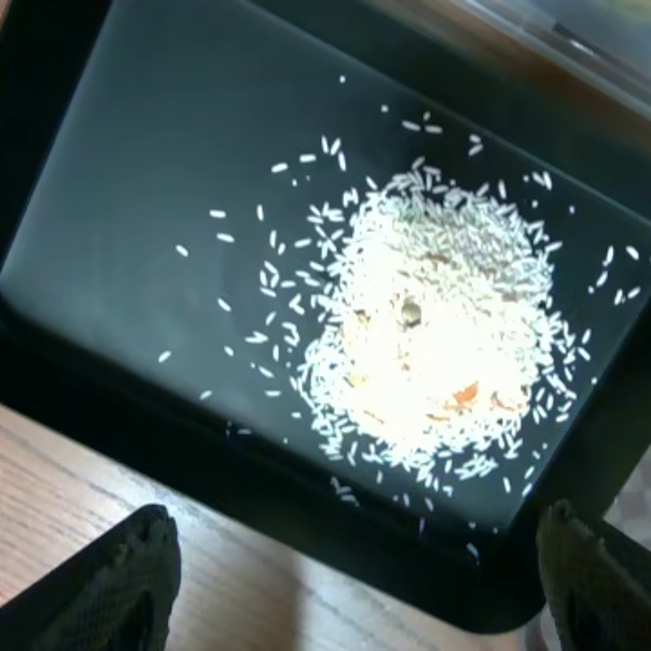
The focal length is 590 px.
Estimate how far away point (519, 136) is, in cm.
23.0
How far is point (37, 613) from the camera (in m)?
0.06
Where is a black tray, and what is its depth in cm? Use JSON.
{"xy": [53, 295], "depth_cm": 25.0}
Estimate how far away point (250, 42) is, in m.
0.23
